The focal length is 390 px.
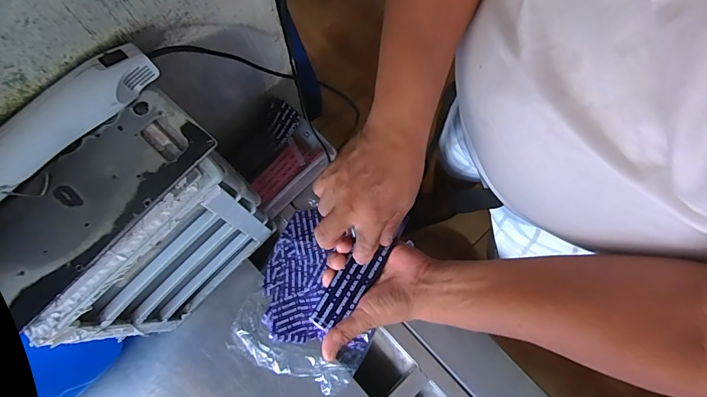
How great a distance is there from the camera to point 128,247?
0.355m

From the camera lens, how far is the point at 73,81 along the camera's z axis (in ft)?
1.111

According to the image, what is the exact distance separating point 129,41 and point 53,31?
0.065 meters

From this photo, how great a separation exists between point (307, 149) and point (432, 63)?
347 mm

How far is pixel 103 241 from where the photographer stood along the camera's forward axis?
0.353 metres

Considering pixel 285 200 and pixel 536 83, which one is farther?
pixel 285 200

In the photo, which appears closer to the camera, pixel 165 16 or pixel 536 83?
pixel 536 83

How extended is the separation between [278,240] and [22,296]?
1.030 feet

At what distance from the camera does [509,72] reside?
291mm

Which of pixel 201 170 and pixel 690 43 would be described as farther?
pixel 201 170

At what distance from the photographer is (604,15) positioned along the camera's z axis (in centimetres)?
22.9

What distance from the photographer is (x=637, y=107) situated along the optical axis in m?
0.229

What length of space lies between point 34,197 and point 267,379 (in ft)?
1.226

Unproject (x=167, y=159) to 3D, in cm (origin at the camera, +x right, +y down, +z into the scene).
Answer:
(-17.6, -3.7, 37.2)

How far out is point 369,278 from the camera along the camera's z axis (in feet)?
1.413

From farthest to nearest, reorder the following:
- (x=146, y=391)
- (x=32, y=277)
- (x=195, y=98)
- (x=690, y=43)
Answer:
(x=146, y=391) → (x=195, y=98) → (x=32, y=277) → (x=690, y=43)

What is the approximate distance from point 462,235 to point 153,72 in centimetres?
108.3

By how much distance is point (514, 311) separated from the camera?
0.330 metres

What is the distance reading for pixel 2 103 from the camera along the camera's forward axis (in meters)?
0.332

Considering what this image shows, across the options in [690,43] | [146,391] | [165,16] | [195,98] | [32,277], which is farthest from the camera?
[146,391]

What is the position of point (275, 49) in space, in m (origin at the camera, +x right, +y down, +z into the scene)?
(-0.112, -0.213, 0.561)

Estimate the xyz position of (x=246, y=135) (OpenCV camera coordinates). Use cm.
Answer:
(-16.8, -9.9, 61.5)

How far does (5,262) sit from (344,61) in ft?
3.843
